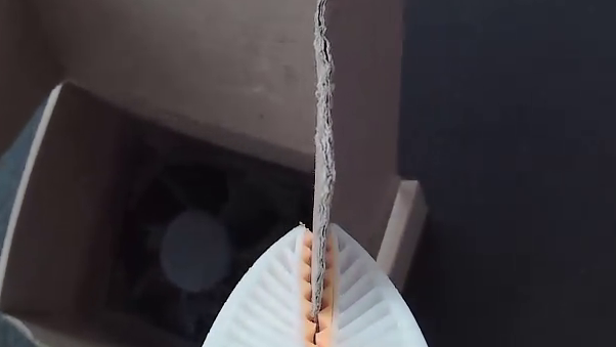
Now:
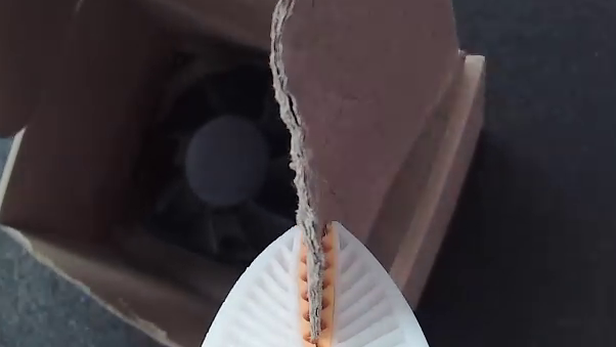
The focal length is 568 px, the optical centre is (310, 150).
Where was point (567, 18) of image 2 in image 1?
[511, 105]
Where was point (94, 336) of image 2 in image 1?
out of view
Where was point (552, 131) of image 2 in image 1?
[493, 216]
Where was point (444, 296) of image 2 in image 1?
out of view
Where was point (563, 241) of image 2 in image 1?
[503, 314]
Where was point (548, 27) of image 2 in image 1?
[493, 114]
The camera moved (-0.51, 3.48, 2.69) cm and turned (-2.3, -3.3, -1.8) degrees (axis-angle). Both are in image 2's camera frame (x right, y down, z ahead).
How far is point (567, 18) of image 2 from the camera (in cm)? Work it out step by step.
Match in image 1: (511, 105)
Lens distortion: too large to triangulate
Estimated depth ≈ 25.4 cm
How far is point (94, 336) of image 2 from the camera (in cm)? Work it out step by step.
Match in image 1: out of view, so can't triangulate
Estimated depth ≈ 28.9 cm
